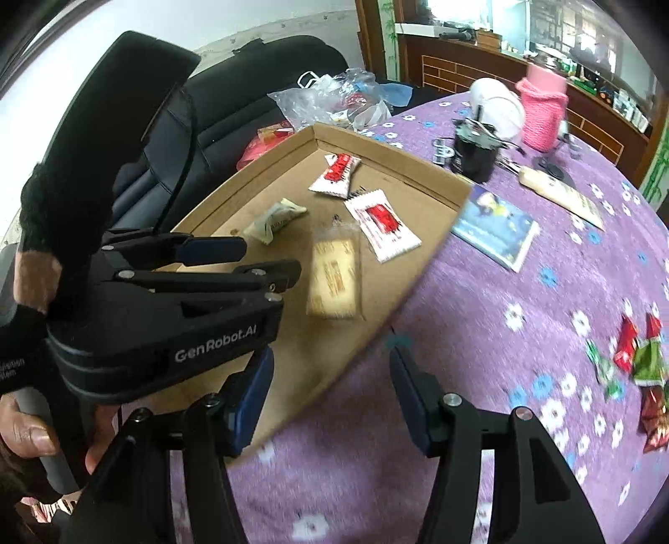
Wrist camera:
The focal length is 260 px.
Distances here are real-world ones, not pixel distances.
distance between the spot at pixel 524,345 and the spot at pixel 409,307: 10 cm
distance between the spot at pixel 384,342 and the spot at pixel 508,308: 11 cm
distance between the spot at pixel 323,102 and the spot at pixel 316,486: 103 cm
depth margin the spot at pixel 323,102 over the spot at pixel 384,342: 61 cm
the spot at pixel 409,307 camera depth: 19 cm
